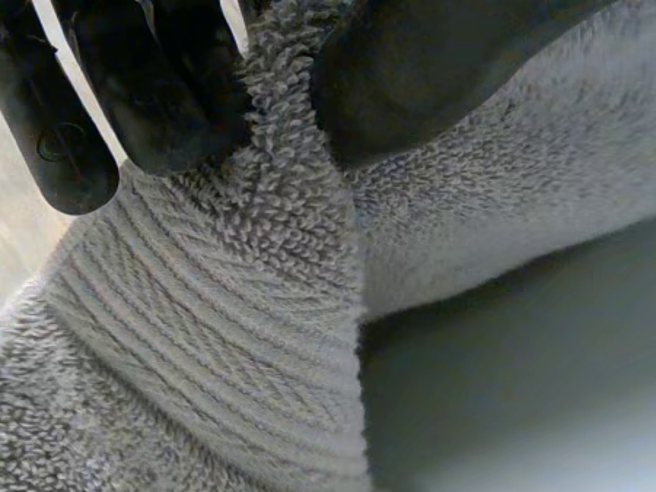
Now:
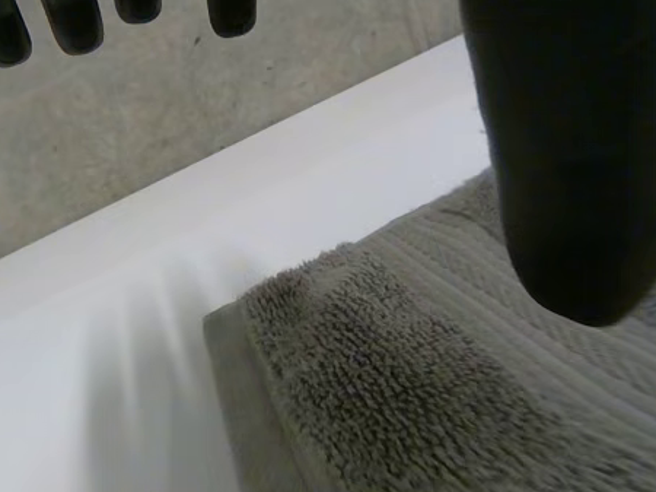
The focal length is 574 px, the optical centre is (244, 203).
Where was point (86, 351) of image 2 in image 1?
out of view
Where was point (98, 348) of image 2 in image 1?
out of view
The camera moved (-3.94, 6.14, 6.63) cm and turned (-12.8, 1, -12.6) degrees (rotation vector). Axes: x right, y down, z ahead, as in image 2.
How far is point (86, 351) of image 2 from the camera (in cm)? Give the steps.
Match in image 1: out of view, so can't triangulate
Estimated depth ~ 29.7 cm
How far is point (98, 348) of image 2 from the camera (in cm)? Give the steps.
Match in image 1: out of view, so can't triangulate
Estimated depth ~ 29.4 cm
